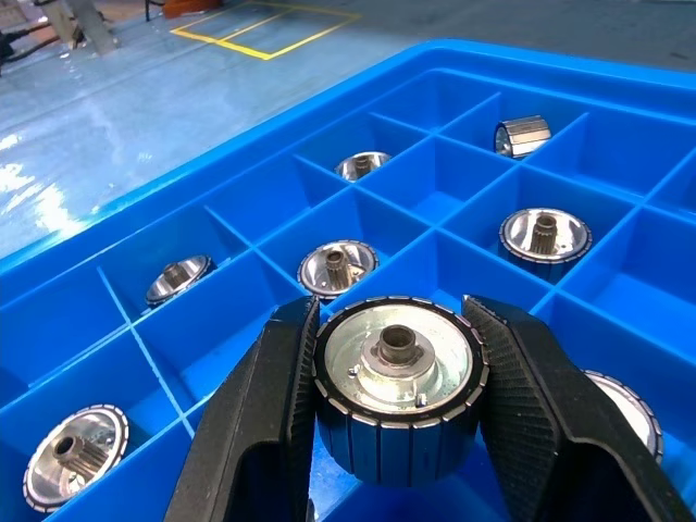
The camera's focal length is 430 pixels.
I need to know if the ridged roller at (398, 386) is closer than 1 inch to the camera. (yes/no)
no
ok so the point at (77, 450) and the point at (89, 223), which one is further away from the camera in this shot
the point at (89, 223)
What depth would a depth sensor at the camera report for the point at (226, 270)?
7.0 inches
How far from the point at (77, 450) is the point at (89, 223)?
3.6 inches
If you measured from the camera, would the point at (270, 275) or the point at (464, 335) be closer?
the point at (464, 335)
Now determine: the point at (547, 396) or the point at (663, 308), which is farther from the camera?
the point at (663, 308)
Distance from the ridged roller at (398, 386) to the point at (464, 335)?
0.8 inches
